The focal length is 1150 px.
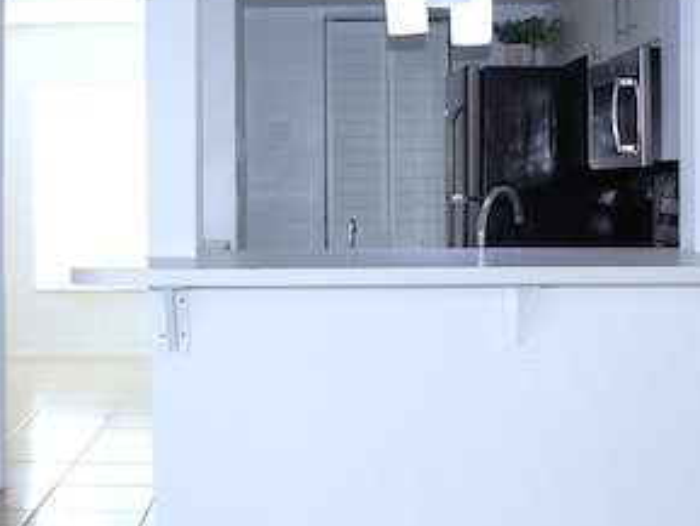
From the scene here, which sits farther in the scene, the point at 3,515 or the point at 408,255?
the point at 3,515

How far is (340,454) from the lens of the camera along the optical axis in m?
2.62

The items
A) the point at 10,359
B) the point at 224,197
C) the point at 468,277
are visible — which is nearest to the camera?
the point at 468,277

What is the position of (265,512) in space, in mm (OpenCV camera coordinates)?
(-193, 563, 2627)

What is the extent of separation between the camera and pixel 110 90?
24.7ft

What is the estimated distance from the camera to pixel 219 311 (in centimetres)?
259

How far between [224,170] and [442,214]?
1779mm

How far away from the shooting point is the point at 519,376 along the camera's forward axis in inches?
104

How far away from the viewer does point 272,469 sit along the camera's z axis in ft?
8.60

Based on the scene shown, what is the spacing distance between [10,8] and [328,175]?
8.80 feet

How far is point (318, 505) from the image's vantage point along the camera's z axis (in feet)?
8.63

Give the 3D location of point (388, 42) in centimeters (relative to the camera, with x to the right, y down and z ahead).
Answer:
(18, -104, 540)

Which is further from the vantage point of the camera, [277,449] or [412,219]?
[412,219]

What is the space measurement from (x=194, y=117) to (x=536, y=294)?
0.87 metres

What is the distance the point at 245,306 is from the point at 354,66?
3.09 metres

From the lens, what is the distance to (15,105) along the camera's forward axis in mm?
7476

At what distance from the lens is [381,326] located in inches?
103

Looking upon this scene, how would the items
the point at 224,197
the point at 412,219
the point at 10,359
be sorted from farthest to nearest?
the point at 10,359 → the point at 412,219 → the point at 224,197

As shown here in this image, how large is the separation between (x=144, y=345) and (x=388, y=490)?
5248mm

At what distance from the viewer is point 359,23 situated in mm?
5513

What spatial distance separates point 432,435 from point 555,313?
39 centimetres

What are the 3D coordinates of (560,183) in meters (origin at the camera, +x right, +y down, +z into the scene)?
(0.84, -0.32, 4.66)

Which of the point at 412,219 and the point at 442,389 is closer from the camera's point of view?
the point at 442,389
